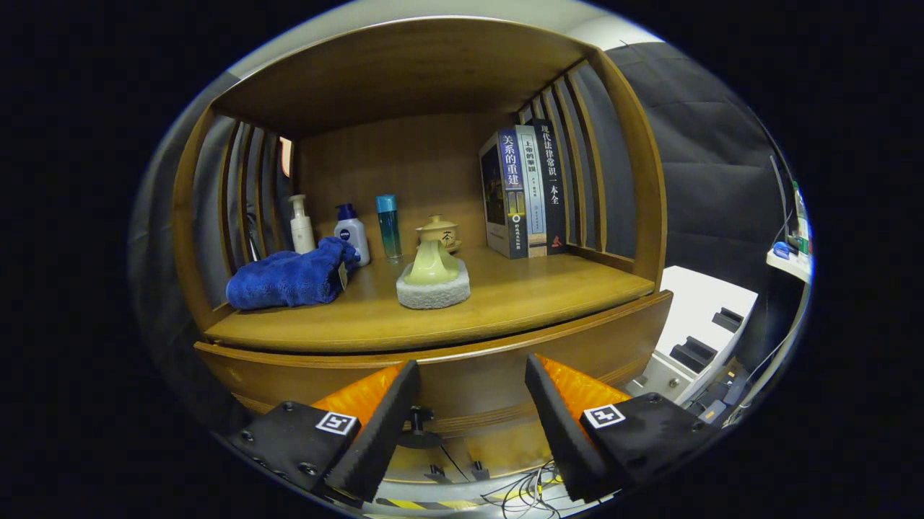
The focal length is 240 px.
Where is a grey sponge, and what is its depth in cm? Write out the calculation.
Position in the image: (419, 296)
Edge pixels: (396, 288), (468, 282)
Apparent size = √((468 − 396)² + (288 − 282)²) = 72 px
Real size ≈ 7.0 cm
Distance from the camera = focal length × real size ÷ apparent size = 240 × 7.0 ÷ 72 = 23.3 cm
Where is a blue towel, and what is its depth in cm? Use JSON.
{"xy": [290, 280], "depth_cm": 21.2}
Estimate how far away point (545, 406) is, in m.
0.092
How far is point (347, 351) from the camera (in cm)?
16.1
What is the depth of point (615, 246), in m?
0.932
